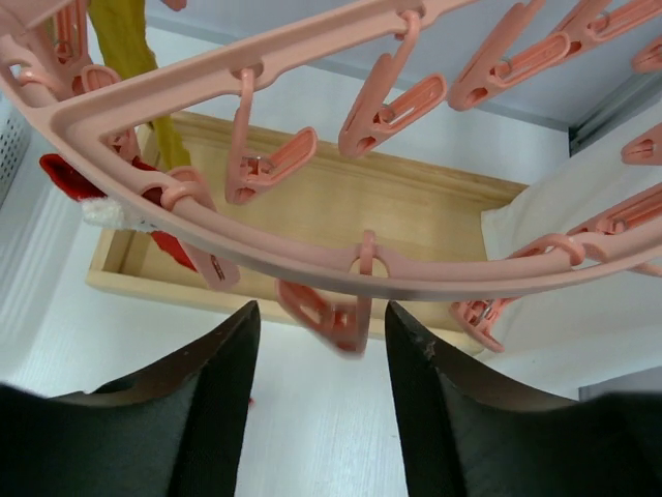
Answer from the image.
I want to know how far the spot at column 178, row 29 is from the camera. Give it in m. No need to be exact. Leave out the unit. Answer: 0.61
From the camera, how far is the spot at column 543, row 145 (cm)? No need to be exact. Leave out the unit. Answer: 66
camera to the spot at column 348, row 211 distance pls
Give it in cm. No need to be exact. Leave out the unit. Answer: 56
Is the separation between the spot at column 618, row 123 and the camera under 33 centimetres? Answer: No
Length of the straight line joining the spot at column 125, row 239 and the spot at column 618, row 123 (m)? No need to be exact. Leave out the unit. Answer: 0.73
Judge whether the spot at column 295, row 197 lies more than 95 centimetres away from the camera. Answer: No
